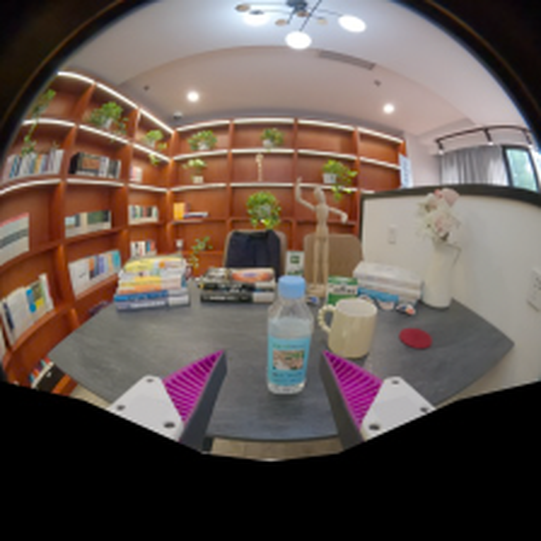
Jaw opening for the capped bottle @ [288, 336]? I'd say 4.6 centimeters.
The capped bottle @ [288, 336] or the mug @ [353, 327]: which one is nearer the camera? The capped bottle is nearer.
